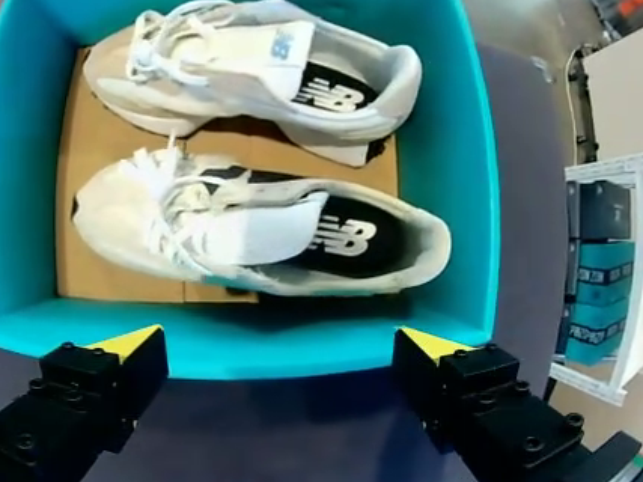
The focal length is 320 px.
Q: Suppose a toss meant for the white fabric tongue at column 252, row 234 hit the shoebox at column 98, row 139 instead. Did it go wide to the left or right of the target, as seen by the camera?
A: left
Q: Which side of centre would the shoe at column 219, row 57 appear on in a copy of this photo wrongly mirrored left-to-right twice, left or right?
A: left
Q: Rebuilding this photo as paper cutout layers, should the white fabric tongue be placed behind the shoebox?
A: no
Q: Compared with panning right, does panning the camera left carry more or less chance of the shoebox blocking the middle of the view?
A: more
